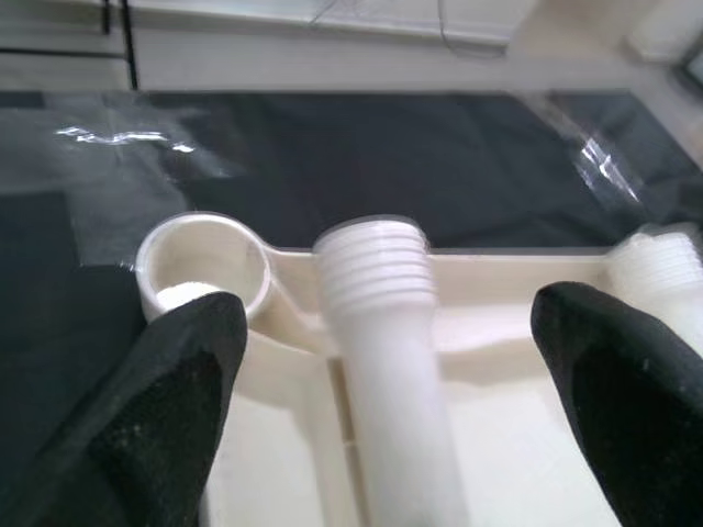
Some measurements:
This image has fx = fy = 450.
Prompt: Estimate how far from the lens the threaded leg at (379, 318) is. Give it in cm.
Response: 16.0

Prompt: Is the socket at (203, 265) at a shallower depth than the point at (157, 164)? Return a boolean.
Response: true

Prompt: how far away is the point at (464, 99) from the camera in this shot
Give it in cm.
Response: 40.6

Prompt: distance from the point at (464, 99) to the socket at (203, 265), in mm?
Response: 304

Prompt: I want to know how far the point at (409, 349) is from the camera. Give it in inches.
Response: 6.3

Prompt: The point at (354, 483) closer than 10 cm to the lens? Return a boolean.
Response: false

